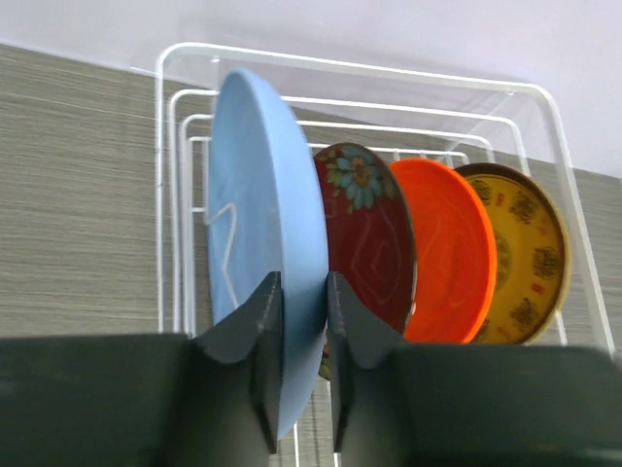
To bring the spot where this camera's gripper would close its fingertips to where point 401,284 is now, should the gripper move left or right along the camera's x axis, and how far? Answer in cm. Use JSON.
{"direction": "right", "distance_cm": 5.0}

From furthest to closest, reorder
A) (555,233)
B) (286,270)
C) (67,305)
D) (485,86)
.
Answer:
(485,86)
(67,305)
(555,233)
(286,270)

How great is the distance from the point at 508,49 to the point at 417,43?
0.072 metres

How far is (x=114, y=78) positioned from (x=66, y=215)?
12.8cm

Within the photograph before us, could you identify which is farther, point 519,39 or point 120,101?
point 120,101

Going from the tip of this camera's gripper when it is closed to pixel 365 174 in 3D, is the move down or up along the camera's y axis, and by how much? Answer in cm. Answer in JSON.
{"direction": "up", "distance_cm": 5.4}

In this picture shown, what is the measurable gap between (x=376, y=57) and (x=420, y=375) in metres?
0.319

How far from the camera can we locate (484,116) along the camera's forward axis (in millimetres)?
383

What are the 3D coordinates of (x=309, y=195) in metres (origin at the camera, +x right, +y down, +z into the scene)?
(-0.001, -0.013, 0.132)

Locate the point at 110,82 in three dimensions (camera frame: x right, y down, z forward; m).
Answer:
(-0.176, -0.131, 0.327)

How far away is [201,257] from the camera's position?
0.318 meters

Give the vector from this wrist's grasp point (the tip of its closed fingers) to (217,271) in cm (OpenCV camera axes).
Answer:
(-6.5, 1.0, 12.1)

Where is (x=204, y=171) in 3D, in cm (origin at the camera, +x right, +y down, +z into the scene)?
(-9.5, -5.4, 33.5)

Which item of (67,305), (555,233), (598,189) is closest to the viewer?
(555,233)

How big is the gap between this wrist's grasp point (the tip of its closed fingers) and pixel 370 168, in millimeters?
109

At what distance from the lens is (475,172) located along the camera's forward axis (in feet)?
0.990

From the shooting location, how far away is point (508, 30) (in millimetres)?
273

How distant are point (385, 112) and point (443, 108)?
0.057 meters

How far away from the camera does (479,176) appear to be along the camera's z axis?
0.981 feet

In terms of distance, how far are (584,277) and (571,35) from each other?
28.8 cm

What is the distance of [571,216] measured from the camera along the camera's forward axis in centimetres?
46.0

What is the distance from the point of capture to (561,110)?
36.8cm

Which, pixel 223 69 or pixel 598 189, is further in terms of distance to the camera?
pixel 598 189

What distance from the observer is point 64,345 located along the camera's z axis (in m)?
0.034

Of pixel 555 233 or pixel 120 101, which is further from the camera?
pixel 120 101

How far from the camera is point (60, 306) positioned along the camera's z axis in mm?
280

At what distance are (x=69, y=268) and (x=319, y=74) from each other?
25.5 centimetres
